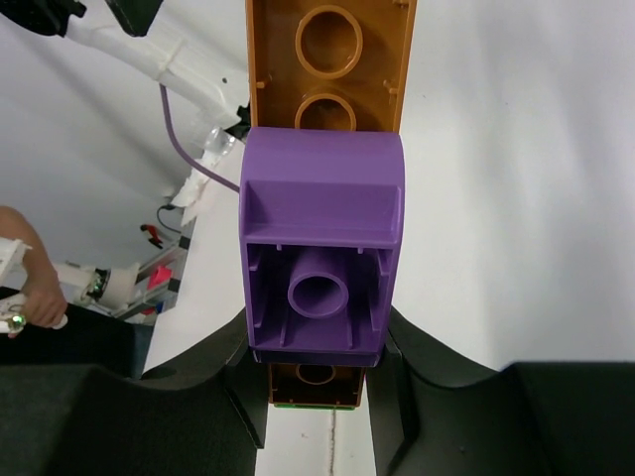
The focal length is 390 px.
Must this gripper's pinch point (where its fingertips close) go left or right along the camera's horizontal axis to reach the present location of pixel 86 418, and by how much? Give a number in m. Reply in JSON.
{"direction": "left", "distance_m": 0.018}

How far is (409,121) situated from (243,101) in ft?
0.690

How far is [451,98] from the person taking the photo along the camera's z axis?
459 millimetres

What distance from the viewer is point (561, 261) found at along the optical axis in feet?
0.998

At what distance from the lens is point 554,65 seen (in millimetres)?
372

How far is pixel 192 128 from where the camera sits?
0.929 meters

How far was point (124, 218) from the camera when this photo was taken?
1.577 m

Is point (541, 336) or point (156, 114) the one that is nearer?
point (541, 336)

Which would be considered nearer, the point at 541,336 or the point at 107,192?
the point at 541,336

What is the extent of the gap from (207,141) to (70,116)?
1.642 feet

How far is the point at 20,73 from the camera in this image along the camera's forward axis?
1.008m

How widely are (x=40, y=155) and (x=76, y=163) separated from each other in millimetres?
104

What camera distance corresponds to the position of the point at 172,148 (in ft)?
4.009

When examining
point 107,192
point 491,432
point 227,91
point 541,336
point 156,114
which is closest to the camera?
point 491,432

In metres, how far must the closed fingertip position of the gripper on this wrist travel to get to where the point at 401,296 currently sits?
0.275

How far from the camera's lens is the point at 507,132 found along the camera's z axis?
0.384 metres

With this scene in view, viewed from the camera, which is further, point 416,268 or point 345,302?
point 416,268

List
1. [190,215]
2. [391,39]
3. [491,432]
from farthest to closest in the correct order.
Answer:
[190,215] → [391,39] → [491,432]

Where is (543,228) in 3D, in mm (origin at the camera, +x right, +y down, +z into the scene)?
(183, -12, 324)

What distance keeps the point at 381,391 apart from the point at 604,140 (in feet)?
1.064

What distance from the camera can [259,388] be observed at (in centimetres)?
10.6

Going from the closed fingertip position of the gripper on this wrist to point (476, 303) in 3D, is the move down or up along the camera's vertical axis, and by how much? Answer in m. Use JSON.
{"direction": "down", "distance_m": 0.032}

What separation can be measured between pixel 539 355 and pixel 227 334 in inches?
10.83

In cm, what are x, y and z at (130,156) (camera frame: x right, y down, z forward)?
(-63.6, -28.4, 126.9)

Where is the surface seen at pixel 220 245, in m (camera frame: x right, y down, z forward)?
(-0.210, 0.005, 0.790)

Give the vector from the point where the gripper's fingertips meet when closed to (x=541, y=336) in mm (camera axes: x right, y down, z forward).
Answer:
(168, 50, 146)

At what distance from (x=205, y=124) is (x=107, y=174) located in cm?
62.9
